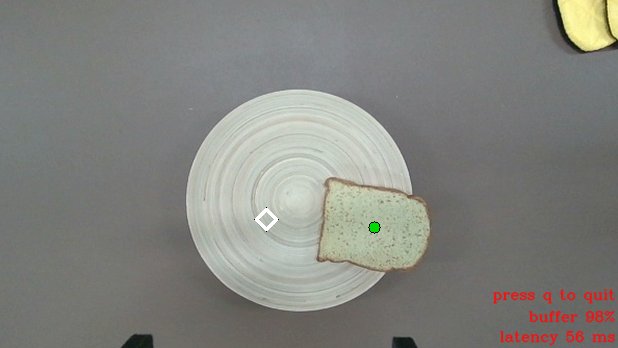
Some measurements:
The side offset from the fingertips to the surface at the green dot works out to 0.108 m right.
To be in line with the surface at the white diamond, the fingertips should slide 0.038 m left.
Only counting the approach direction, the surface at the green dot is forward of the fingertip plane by 0.363 m.
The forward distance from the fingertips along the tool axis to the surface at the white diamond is 0.402 m.
